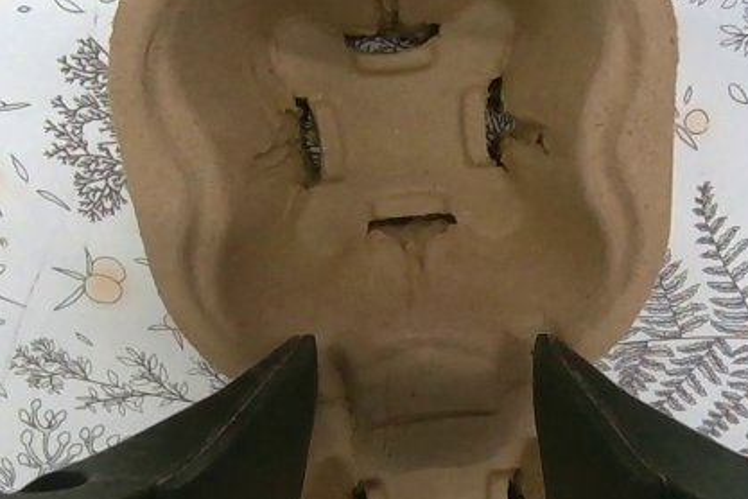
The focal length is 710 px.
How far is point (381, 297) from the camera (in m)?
0.161
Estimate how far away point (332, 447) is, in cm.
16.0
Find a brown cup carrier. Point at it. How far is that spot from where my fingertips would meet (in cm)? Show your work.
Where the fingertips would meet: at (422, 351), depth ≈ 14.9 cm
Brown cup carrier: at (395, 72), depth ≈ 16.7 cm
Forward = object depth - fingertip depth = 16.7 - 14.9 = 1.8 cm
Right of the fingertips ≈ -0.7 cm
Down from the fingertips ≈ -6.4 cm
Distance = √(forward² + right² + down²) = √(1.8² + (-0.7)² + (-6.4)²) = 6.7 cm
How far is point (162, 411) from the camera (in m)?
0.222
